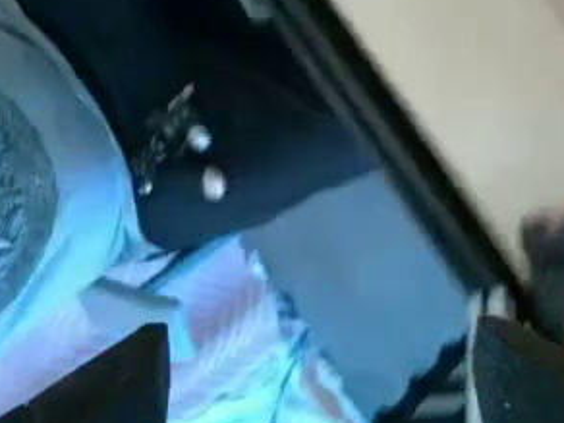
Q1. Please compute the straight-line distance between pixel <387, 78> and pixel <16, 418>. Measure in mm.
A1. approx. 200 millimeters

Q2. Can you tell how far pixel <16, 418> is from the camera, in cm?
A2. approx. 6.7 centimeters

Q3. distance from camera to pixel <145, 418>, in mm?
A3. approx. 80 millimeters

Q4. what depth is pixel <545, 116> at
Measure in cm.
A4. approx. 20.2 centimeters

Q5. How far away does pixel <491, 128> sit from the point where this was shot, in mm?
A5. approx. 218 millimeters

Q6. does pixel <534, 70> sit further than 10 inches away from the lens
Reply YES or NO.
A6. NO

